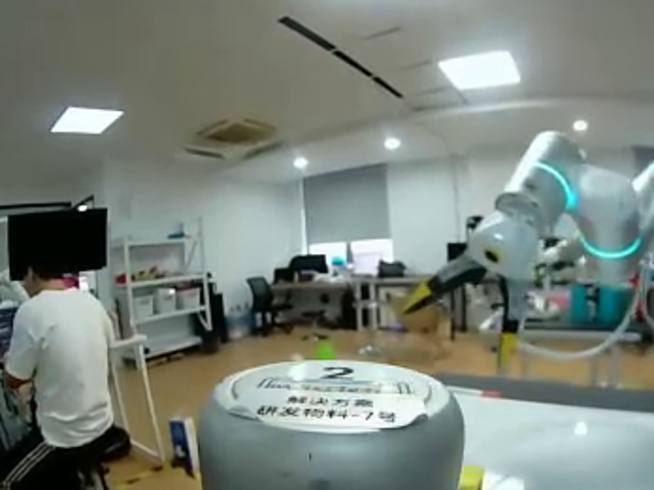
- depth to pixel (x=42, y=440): 111 cm
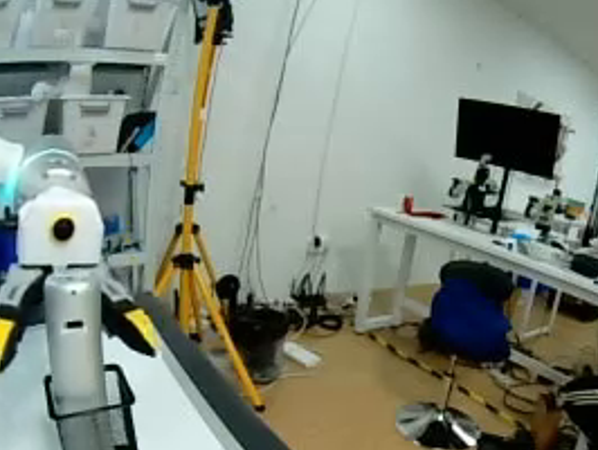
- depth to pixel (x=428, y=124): 352 cm
